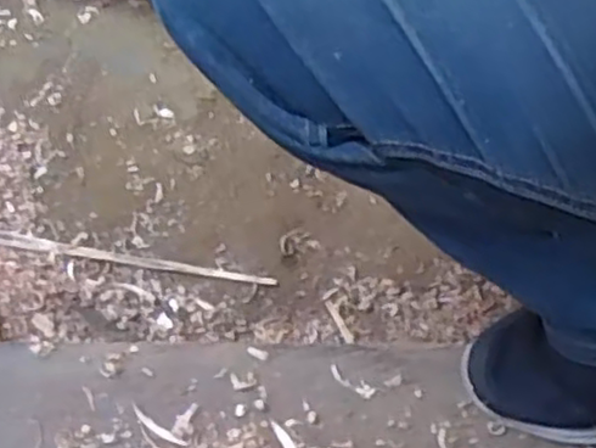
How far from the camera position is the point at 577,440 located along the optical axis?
59.6 centimetres

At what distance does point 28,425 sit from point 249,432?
0.518 feet

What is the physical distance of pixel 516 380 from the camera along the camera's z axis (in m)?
0.587

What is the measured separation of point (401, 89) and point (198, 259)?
0.574 m

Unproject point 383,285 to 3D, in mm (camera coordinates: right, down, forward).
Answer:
(85, 62, 852)

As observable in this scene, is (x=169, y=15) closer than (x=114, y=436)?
Yes

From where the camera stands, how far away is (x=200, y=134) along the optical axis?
3.079 ft

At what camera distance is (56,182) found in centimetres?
95.7

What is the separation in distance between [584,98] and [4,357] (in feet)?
1.542

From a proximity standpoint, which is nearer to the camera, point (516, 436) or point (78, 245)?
point (516, 436)

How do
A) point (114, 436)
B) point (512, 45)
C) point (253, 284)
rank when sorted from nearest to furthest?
point (512, 45)
point (114, 436)
point (253, 284)

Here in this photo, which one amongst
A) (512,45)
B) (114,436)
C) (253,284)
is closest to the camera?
(512,45)

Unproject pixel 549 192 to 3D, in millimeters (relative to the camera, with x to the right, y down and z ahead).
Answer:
(105, -13, 362)

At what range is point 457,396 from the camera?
619 mm

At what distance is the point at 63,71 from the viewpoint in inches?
38.99

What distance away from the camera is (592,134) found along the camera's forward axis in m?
0.347

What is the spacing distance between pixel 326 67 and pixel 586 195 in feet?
0.393

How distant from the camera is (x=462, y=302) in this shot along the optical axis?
0.831 meters

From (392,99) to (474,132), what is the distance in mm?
36

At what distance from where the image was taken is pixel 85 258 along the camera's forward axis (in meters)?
0.916

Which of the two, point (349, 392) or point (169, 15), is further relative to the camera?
point (349, 392)

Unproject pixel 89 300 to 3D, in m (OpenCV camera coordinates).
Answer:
(-0.221, 0.081, 0.891)

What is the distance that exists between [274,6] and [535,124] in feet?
0.379
